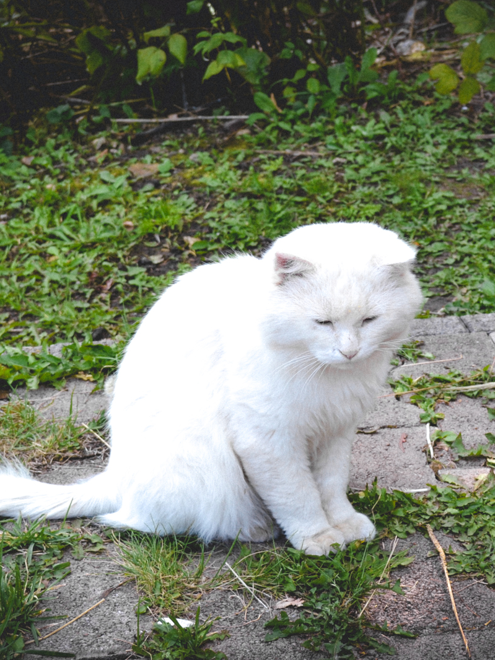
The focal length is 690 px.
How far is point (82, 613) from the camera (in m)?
2.164
